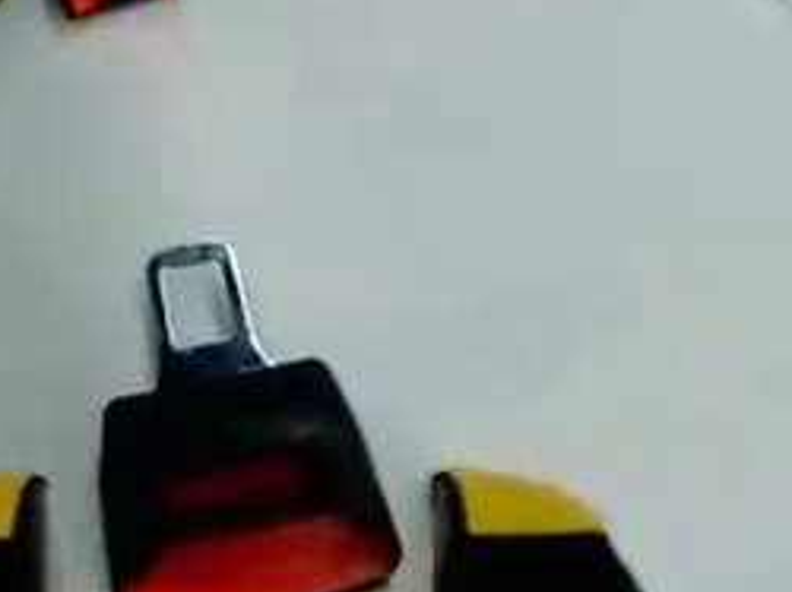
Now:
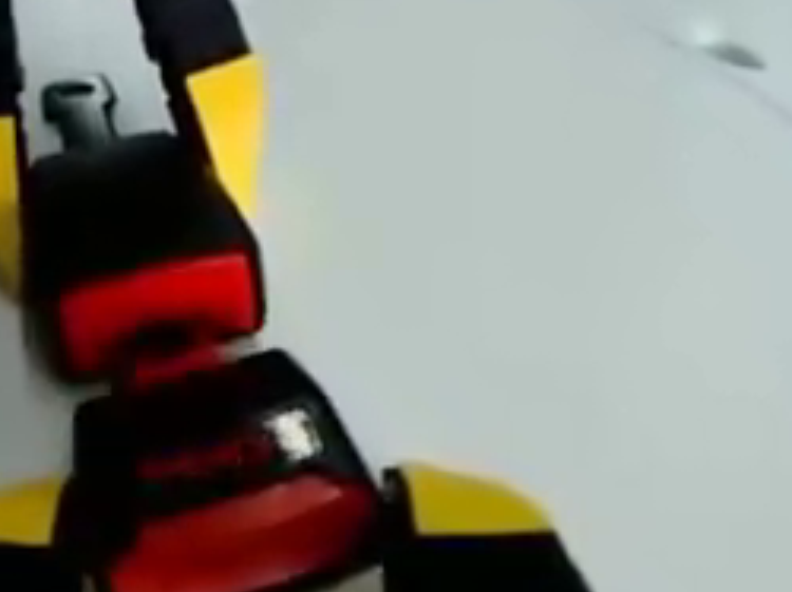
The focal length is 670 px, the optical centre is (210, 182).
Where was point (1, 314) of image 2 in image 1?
[26, 5]
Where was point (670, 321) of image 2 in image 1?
out of view
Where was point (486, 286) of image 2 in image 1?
out of view
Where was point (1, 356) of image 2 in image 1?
[26, 20]
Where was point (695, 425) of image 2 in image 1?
[448, 29]
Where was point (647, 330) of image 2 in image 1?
out of view
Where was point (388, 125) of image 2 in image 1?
out of view
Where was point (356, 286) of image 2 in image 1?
out of view
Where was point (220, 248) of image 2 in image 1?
out of view
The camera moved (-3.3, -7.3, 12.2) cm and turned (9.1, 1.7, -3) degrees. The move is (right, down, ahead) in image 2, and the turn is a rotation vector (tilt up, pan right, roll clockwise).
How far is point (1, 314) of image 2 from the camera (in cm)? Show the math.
Same point in image 1: (26, 5)
Lens distortion: too large to triangulate
Depth: about 17.0 cm
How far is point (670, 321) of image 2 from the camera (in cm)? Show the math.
Same point in image 1: out of view, so can't triangulate
Depth: about 15.0 cm
